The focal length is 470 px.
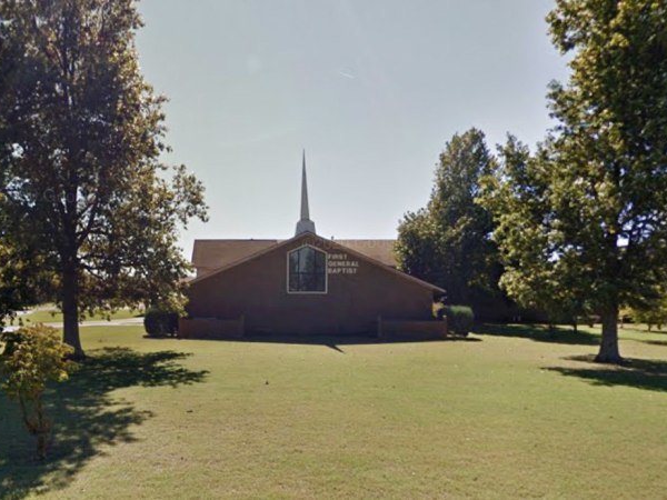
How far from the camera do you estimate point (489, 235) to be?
39.3 m

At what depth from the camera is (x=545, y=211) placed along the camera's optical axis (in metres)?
18.0

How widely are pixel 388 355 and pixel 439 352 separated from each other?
7.81ft

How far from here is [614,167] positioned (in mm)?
16828

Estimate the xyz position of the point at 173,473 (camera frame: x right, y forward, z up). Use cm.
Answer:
(-195, 561, -273)

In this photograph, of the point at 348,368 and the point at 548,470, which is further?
the point at 348,368

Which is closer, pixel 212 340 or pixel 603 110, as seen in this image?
pixel 603 110

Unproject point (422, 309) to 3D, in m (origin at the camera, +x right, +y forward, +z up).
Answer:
(5.27, 28.42, -3.54)

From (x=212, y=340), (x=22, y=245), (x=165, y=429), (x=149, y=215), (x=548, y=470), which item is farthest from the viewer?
(x=212, y=340)

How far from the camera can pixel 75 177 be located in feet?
51.3

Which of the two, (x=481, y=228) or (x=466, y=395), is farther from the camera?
(x=481, y=228)

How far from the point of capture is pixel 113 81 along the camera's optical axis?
15655 mm

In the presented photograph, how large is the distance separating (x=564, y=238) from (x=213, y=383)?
41.8 feet

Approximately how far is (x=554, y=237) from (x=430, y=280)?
2178 centimetres

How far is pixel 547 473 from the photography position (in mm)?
6029

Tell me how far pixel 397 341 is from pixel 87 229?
604 inches

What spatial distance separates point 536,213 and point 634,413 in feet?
32.7

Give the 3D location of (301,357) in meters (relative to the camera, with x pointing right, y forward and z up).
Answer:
(-1.17, 16.97, -3.89)

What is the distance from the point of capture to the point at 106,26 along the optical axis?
16.3 meters

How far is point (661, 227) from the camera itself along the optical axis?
16.3 metres

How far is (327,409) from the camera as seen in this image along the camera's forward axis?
905cm

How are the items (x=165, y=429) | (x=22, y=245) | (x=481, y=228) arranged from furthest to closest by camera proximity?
(x=481, y=228) > (x=22, y=245) > (x=165, y=429)

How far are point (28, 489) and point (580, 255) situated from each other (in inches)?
667
